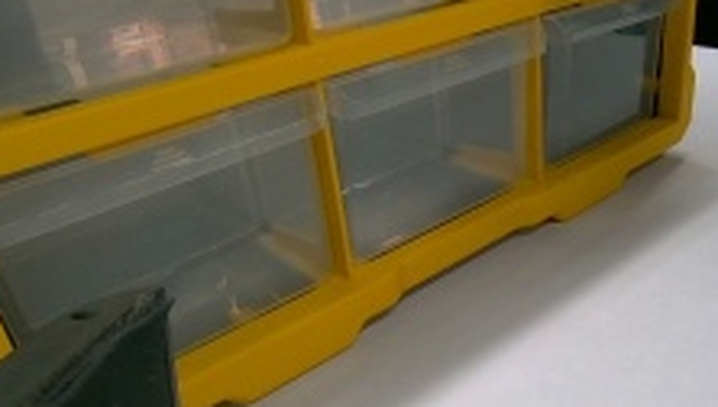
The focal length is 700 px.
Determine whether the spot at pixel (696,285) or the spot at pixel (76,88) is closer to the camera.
the spot at pixel (76,88)
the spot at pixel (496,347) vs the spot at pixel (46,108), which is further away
the spot at pixel (496,347)
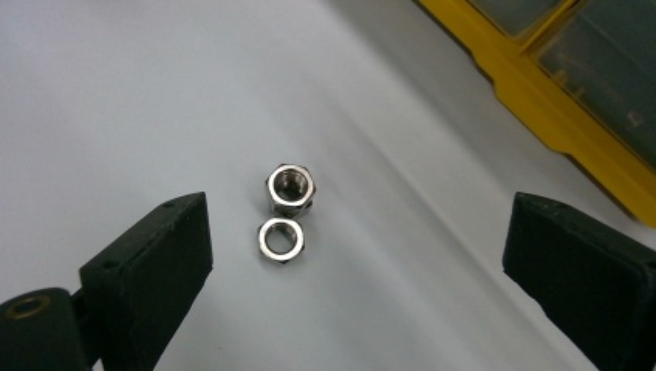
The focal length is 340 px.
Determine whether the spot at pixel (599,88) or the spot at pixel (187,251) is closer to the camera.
the spot at pixel (187,251)
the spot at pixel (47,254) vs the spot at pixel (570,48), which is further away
the spot at pixel (570,48)
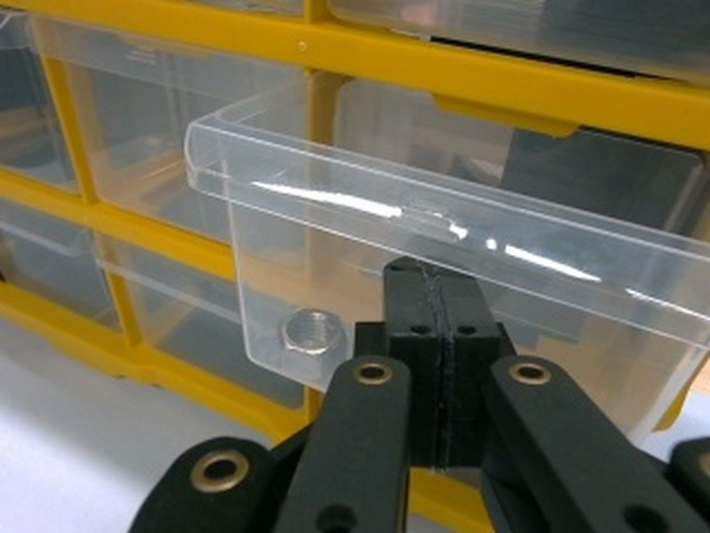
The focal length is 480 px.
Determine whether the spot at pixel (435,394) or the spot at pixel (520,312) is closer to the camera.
the spot at pixel (435,394)
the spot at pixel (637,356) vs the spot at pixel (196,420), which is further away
the spot at pixel (196,420)
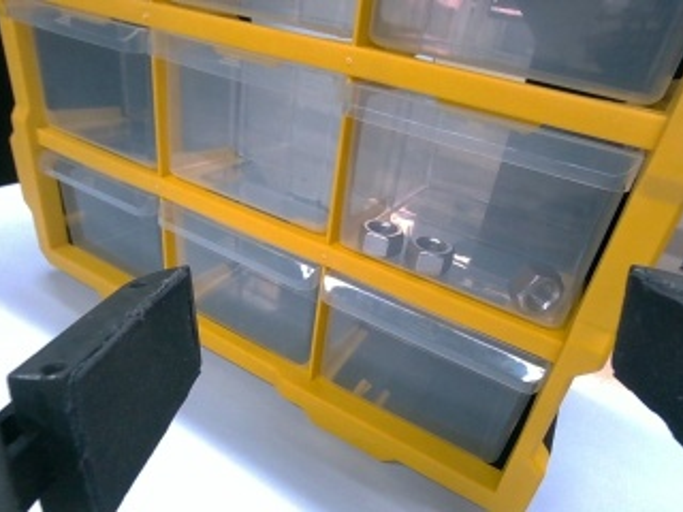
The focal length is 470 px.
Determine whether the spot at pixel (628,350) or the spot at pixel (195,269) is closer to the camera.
the spot at pixel (628,350)
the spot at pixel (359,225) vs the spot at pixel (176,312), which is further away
the spot at pixel (359,225)
